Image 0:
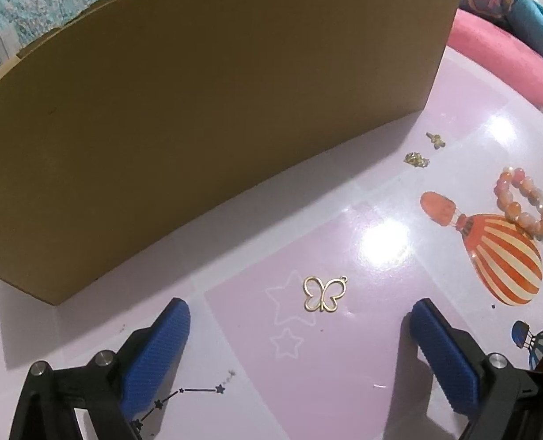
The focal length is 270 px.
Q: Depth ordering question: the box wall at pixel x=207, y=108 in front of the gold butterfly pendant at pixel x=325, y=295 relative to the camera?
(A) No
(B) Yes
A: B
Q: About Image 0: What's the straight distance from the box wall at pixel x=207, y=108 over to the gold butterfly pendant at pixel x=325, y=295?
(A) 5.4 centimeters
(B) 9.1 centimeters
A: B
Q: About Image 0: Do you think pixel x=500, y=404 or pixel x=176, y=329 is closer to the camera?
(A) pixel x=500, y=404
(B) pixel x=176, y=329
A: A
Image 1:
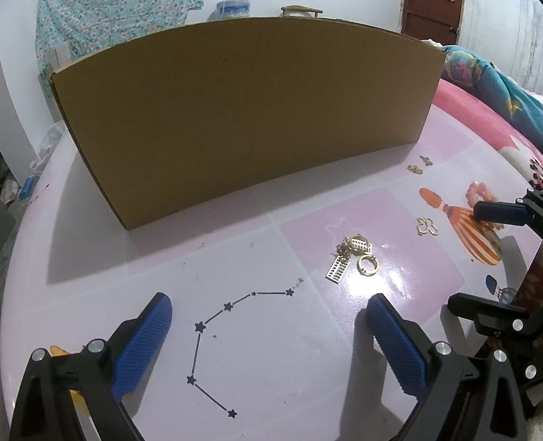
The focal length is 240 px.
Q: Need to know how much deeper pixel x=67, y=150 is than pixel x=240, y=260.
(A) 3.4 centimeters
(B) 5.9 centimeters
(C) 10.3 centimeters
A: C
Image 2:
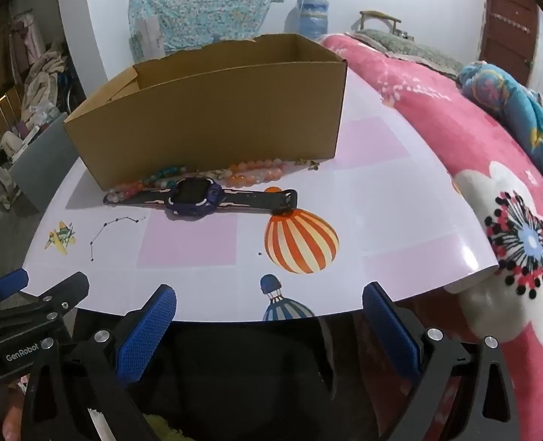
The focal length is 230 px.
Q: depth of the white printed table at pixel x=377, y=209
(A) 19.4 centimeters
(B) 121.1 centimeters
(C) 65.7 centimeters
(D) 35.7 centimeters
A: A
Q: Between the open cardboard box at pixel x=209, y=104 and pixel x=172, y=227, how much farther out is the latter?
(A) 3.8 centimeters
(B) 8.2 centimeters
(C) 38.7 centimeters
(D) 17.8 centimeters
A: A
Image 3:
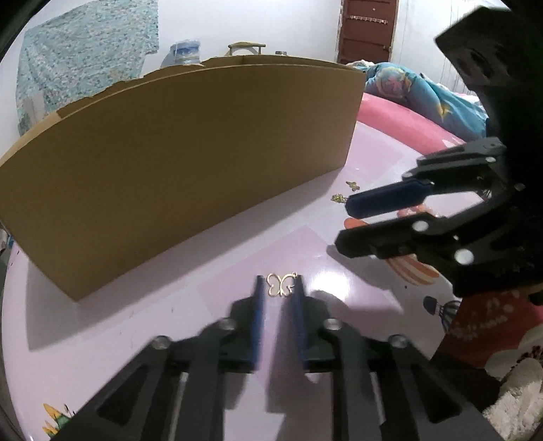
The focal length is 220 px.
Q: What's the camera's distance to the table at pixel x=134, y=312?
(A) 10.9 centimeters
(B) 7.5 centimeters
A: A
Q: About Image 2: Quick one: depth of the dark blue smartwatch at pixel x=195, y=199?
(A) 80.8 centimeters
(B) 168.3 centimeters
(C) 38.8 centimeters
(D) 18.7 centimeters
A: D
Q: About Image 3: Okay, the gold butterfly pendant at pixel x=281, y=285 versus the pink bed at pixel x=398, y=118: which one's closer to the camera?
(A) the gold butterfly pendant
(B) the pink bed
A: A
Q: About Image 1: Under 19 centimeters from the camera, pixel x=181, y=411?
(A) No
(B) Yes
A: B
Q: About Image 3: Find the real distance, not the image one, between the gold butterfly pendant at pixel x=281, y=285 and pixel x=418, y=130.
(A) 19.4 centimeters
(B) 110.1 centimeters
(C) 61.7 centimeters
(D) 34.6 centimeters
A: D
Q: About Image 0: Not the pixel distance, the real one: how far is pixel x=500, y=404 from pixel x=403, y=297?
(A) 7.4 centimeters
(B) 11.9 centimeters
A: A
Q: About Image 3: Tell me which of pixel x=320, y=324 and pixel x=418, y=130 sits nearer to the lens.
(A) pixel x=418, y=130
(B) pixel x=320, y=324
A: B
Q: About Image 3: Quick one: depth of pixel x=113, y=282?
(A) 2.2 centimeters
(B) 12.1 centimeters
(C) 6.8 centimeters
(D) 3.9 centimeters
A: B
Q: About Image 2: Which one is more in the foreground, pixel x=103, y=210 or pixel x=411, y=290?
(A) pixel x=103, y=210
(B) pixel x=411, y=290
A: B
